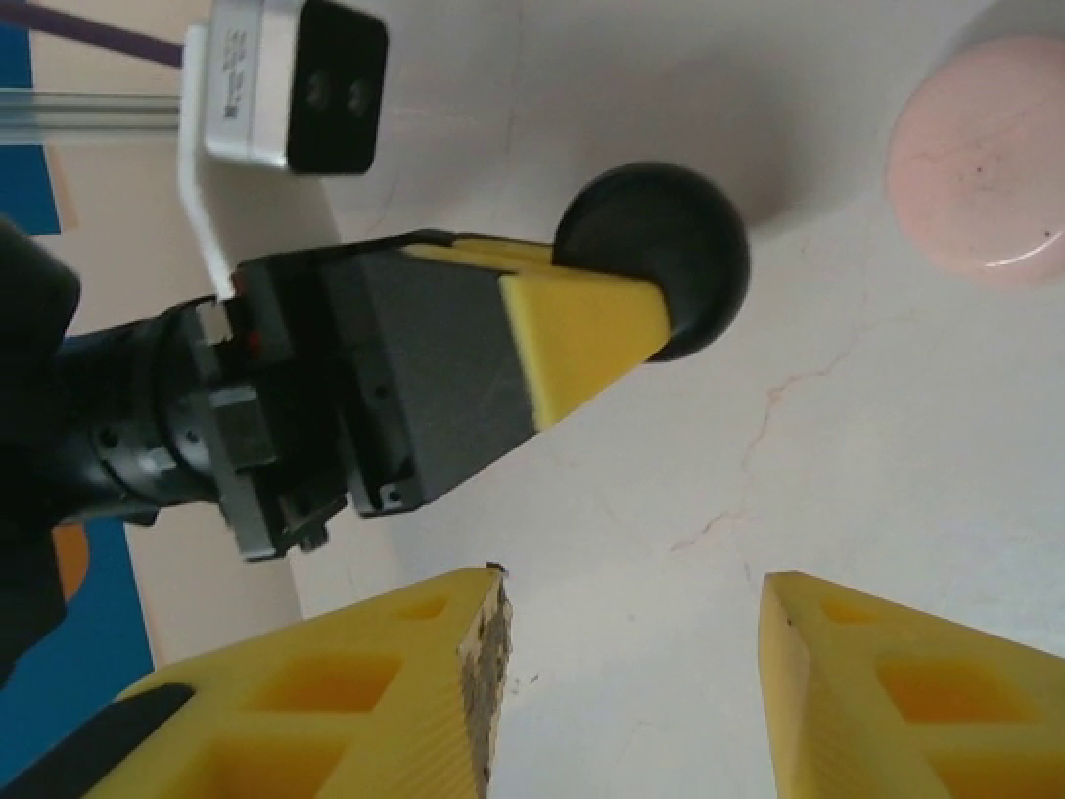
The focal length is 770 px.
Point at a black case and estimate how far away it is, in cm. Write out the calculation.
Pixel: (656, 249)
Edges: (594, 182), (729, 323)
Size in pixels = sqrt((729 - 594)**2 + (323 - 182)**2) = 195 px
Physical size ~ 4.8 cm
Depth = focal length * physical size / size in pixels = 770 * 4.8 / 195 = 19.0 cm
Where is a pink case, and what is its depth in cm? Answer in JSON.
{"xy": [1018, 155], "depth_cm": 14.3}
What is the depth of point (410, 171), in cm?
40.4
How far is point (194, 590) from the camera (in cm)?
77.4
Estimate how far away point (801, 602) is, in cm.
7.9
